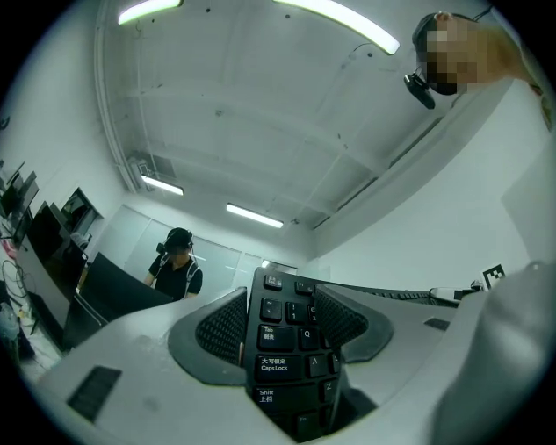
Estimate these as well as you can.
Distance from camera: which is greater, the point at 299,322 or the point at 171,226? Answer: The point at 171,226
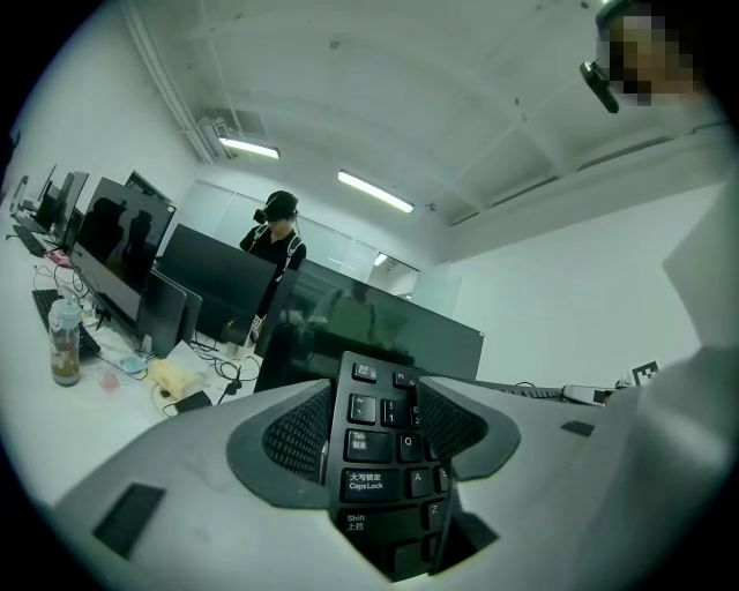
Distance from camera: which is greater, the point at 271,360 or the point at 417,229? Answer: The point at 417,229
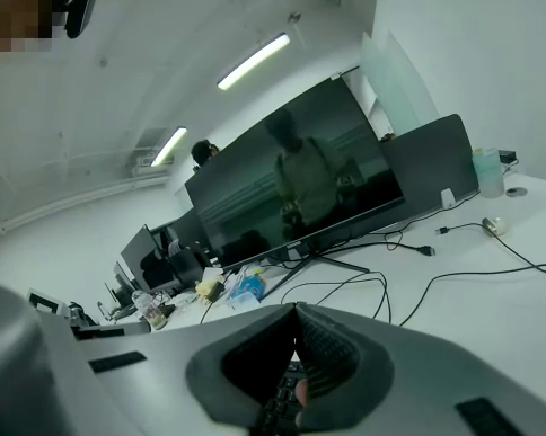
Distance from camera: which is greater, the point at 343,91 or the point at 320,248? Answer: The point at 320,248
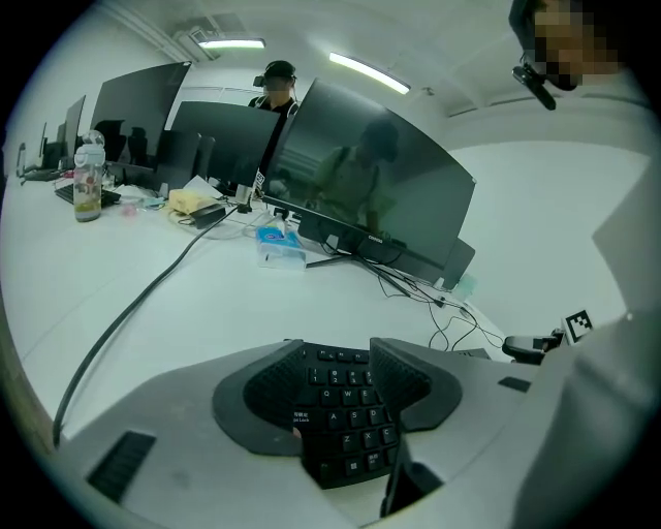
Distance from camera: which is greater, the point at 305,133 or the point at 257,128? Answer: The point at 257,128
